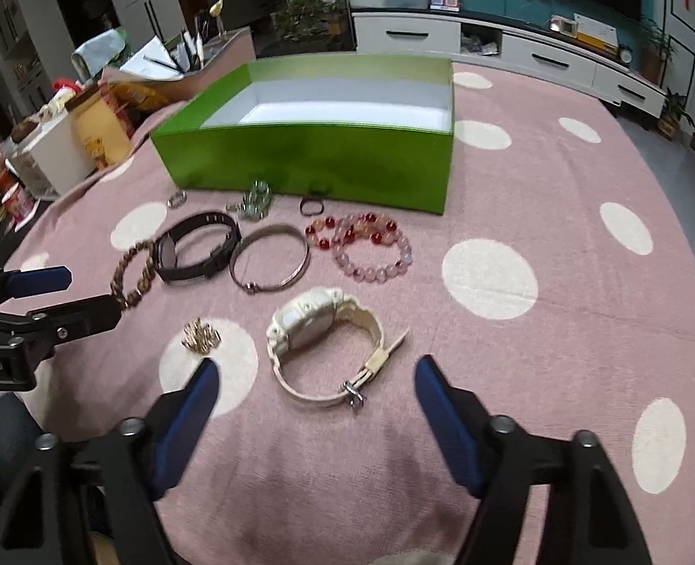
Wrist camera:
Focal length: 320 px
Question: How far from the camera would you say the spot at [310, 318] is, in mm? Format: JSON
Answer: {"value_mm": 163}

Question: How do the spot at [227, 184] and the spot at [76, 363] compare, which is closer to the camera? Format: JSON
Answer: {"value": "spot at [76, 363]"}

Question: Which of the spot at [391, 113] and the spot at [268, 437] is the camera farther from? Format: JSON
Answer: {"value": "spot at [391, 113]"}

Question: Is the spot at [344, 416] nearer to the point the photo was taken from than the spot at [449, 448]? Format: JSON
Answer: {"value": false}

Question: Distance, the spot at [310, 318] to the spot at [227, 184], in mm? Format: JSON
Answer: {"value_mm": 188}

